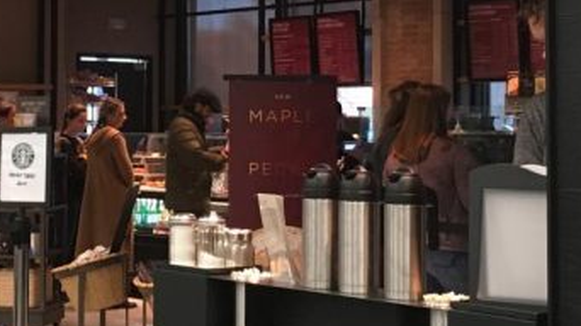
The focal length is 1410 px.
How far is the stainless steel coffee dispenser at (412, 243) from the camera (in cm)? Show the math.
Edge pixels: (409, 170), (409, 301)
Real span ≈ 29.6 cm
Apparent span = 301 − 170 = 131 px
Depth = focal length × real span ÷ apparent span = 1410 × 29.6 ÷ 131 = 318.6 cm
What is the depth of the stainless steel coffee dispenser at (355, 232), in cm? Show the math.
Edge pixels: (361, 168), (360, 297)
Real span ≈ 30.1 cm
Apparent span = √((361 − 360)² + (297 − 168)²) = 129 px
Depth = focal length × real span ÷ apparent span = 1410 × 30.1 ÷ 129 = 329.0 cm
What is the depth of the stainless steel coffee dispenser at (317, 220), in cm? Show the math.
Edge pixels: (320, 166), (318, 290)
Real span ≈ 29.7 cm
Apparent span = √((320 − 318)² + (290 − 166)²) = 124 px
Depth = focal length × real span ÷ apparent span = 1410 × 29.7 ÷ 124 = 337.7 cm
